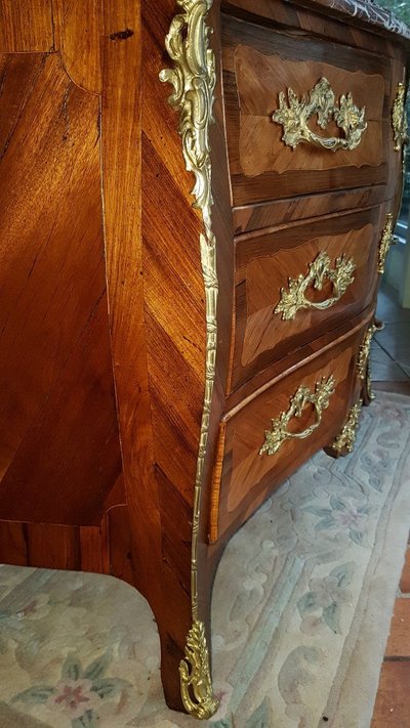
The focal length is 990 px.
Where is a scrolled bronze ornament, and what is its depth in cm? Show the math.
Location: (324, 114)
Edge pixels: (275, 111), (366, 125)
Apparent size = sqrt((366 - 275)^2 + (125 - 111)^2) = 92 px
Real size ≈ 13.3 cm
Distance from the camera = focal length * real size / apparent size = 990 * 13.3 / 92 = 143.1 cm
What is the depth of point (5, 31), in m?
1.164
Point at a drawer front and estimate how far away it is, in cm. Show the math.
Location: (282, 431)
Edge pixels: (210, 538), (366, 325)
Apparent size = sqrt((366 - 210)^2 + (538 - 325)^2) = 264 px
Real size ≈ 42.5 cm
Distance from the camera = focal length * real size / apparent size = 990 * 42.5 / 264 = 159.4 cm
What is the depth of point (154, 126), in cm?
117.4
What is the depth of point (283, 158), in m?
1.375
